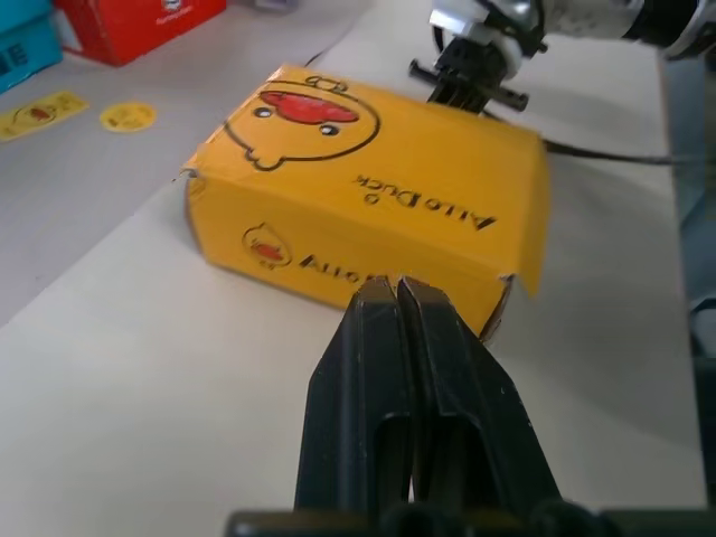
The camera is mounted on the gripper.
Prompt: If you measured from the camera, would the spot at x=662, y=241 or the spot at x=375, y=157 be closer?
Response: The spot at x=375, y=157 is nearer.

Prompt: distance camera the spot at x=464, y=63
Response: That's 34.0 centimeters.

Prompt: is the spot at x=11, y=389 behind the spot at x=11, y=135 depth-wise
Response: No.

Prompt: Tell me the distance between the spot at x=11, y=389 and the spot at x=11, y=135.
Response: approx 22.5 centimeters

